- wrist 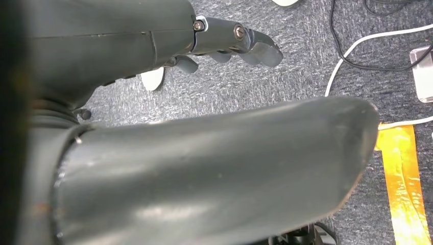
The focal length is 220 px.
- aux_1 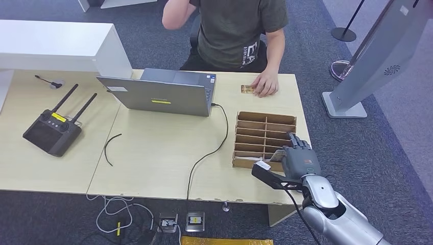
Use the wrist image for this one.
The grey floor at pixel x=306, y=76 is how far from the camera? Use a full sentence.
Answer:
The estimated depth of the grey floor at pixel x=306, y=76 from the camera is 0.488 m.
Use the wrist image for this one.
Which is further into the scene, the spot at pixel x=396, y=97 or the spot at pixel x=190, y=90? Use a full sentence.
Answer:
Of the spot at pixel x=396, y=97 and the spot at pixel x=190, y=90, the one farther from the camera is the spot at pixel x=190, y=90.
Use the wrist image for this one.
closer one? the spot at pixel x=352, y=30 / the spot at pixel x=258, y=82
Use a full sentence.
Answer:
In the depth comparison of the spot at pixel x=352, y=30 and the spot at pixel x=258, y=82, the closer one is the spot at pixel x=352, y=30.
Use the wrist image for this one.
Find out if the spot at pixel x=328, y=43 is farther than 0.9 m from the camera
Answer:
no
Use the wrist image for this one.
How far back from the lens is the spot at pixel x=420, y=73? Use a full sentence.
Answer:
The spot at pixel x=420, y=73 sits 0.383 m from the camera.
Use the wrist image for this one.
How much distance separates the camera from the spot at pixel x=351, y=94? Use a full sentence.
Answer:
The spot at pixel x=351, y=94 sits 0.441 m from the camera.
